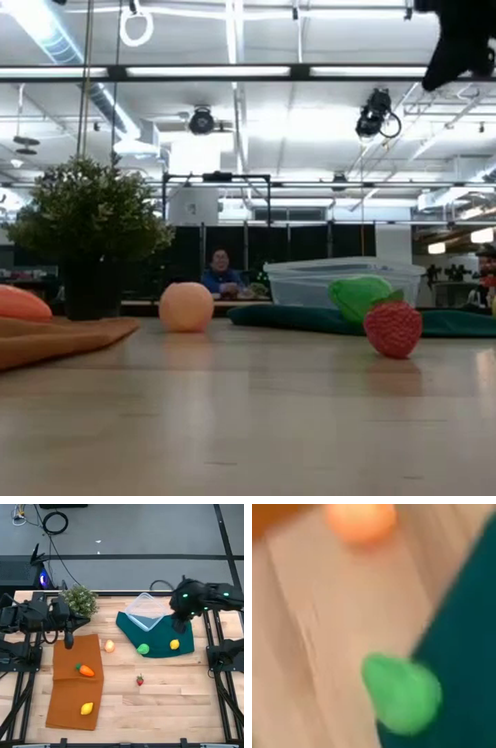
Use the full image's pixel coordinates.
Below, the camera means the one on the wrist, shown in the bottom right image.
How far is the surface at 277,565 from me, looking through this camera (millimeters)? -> 469
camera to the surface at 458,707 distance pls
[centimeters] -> 36.7
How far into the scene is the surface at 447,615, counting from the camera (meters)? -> 0.389
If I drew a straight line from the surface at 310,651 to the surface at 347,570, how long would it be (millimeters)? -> 75
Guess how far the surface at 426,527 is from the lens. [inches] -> 17.2
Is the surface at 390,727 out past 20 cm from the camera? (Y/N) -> Y
